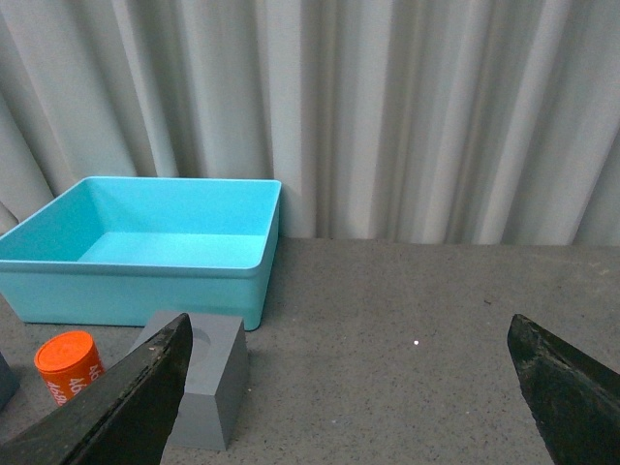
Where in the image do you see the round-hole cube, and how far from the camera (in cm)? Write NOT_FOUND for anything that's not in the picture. 208,388, 30.5 centimeters
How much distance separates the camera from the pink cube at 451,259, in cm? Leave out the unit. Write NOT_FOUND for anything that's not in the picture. NOT_FOUND
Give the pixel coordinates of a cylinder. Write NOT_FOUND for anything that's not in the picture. 71,364
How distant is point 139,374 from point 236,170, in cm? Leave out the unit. 56.9
